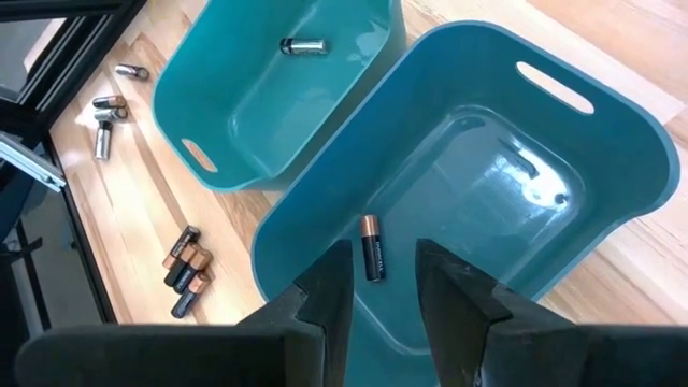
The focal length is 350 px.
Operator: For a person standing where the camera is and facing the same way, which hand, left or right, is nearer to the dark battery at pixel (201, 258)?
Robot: left
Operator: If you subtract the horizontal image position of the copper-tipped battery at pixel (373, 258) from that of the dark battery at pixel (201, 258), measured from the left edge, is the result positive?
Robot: no
